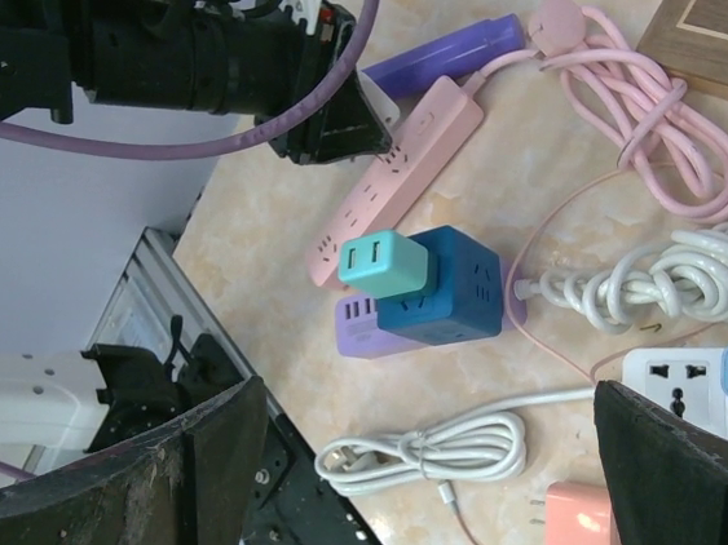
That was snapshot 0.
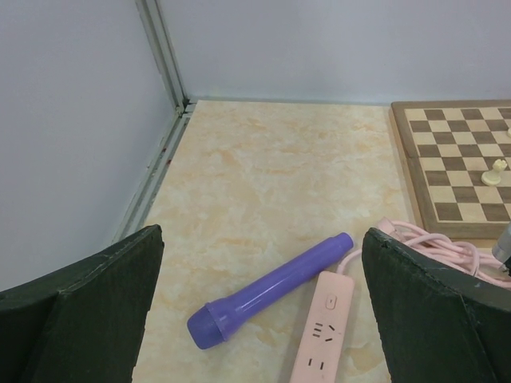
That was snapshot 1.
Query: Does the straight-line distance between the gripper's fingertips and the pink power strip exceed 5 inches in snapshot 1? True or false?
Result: True
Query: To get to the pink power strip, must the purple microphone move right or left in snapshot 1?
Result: right
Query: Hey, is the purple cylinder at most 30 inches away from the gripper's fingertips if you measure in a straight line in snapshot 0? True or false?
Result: True
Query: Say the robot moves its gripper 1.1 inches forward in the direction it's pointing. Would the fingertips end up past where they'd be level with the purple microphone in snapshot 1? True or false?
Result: False
